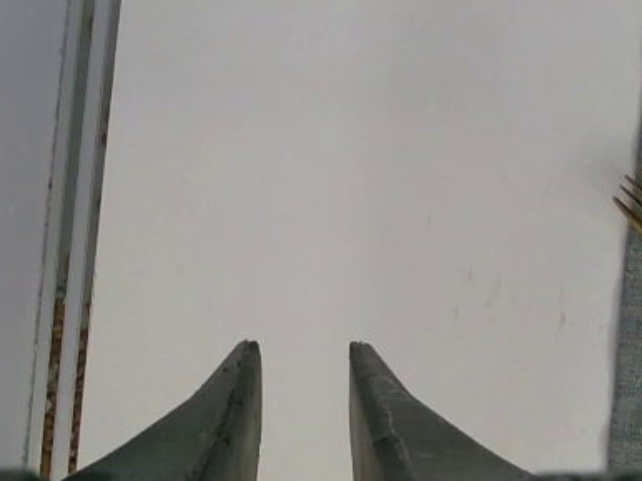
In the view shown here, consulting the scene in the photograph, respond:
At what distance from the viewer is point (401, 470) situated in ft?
0.25

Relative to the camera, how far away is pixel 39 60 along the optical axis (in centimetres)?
39.4

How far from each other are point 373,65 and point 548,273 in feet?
0.44

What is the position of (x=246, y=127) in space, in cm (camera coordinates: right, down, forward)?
(-3.9, -6.0, 34.8)

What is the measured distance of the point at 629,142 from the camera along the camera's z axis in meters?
0.30

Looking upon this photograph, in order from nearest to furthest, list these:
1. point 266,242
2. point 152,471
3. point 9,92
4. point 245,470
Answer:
point 152,471 → point 245,470 → point 266,242 → point 9,92

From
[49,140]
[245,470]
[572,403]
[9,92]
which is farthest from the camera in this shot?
[49,140]

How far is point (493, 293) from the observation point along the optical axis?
12.31 inches

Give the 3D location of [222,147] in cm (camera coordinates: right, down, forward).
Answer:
(-5.3, -5.0, 35.0)

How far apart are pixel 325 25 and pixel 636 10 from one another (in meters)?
0.15

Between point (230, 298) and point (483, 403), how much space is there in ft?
0.46

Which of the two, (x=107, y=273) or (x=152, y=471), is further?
(x=107, y=273)

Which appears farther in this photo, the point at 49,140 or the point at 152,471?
the point at 49,140

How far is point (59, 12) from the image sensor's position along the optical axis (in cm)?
40.6

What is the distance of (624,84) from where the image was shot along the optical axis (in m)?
0.30

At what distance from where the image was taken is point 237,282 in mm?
343

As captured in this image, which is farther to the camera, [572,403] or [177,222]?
[177,222]

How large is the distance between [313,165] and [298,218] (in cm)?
2.8

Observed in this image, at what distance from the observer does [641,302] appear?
0.975 ft

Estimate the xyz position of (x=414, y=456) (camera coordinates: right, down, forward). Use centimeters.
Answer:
(1.2, 2.8, 8.2)

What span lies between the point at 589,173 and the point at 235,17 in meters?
0.20

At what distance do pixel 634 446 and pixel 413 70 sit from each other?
20.8 cm

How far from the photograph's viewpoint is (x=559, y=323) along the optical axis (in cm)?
30.5
